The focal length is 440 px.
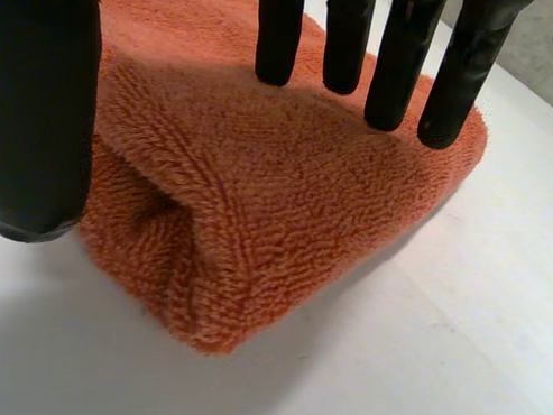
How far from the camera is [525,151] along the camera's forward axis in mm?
366

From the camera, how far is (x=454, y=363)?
0.158 m

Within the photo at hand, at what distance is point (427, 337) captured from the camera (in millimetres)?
160

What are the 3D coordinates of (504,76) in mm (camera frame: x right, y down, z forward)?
(290, -166, 559)

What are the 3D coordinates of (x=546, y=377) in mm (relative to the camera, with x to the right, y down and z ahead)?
(108, 68, 177)

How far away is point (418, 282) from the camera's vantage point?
0.180 meters

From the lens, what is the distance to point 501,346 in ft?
0.581

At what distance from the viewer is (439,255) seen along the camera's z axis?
19.8 cm

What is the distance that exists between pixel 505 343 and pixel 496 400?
31mm

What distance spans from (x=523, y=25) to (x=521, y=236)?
46.2cm

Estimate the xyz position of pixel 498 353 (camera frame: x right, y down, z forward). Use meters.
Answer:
(0.087, 0.057, 0.173)

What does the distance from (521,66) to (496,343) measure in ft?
1.804

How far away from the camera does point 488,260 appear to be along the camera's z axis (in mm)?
217

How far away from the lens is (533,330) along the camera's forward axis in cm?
19.5

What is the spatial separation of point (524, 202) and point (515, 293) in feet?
0.340

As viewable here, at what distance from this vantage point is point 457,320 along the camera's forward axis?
175 mm
